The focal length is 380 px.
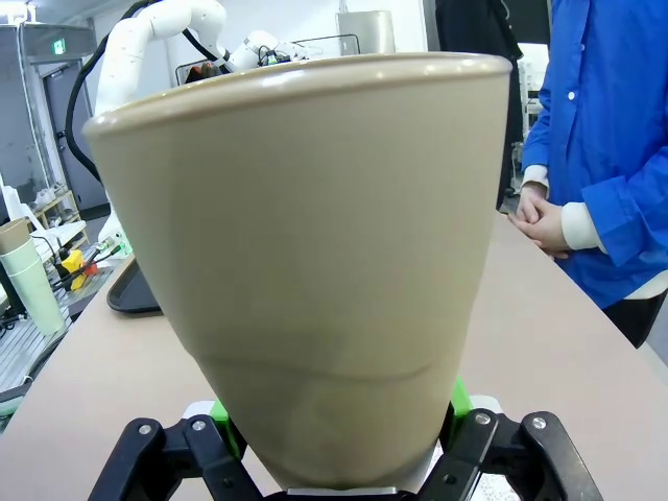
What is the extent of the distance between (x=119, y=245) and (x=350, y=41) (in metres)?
3.806

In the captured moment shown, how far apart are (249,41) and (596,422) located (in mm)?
1266

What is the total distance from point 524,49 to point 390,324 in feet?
11.190

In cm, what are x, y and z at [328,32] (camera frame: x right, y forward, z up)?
(-8.7, 371.1, 252.4)

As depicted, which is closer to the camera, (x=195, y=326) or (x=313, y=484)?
(x=195, y=326)

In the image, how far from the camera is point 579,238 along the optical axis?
0.476m

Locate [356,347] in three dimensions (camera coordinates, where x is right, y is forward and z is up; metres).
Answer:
(0.004, 0.068, -0.016)

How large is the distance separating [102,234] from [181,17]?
0.603 m

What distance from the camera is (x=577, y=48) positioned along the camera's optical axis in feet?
1.455

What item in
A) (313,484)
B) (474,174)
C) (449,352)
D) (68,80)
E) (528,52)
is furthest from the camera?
(68,80)

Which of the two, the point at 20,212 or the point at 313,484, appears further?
the point at 20,212

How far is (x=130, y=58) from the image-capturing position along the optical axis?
29.00 inches

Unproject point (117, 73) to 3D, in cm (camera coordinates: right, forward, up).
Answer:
(-52.6, 73.1, 44.9)

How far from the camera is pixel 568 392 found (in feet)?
0.764

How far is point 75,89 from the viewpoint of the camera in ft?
2.443

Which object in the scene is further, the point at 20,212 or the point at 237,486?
the point at 20,212

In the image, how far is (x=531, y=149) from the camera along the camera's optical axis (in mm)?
651

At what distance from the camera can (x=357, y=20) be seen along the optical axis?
11.999ft

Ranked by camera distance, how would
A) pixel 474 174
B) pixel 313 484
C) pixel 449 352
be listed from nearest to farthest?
pixel 474 174 → pixel 449 352 → pixel 313 484

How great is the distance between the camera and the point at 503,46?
190.2 cm

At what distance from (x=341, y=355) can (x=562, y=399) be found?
244 mm

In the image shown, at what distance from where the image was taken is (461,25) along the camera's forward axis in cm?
192.1

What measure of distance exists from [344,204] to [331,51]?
438.3 cm
